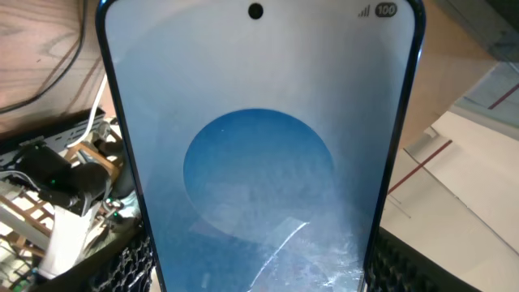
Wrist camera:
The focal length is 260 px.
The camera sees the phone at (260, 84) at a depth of 6.8 cm.
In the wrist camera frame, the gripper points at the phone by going up.
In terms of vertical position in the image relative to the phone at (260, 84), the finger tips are further down.
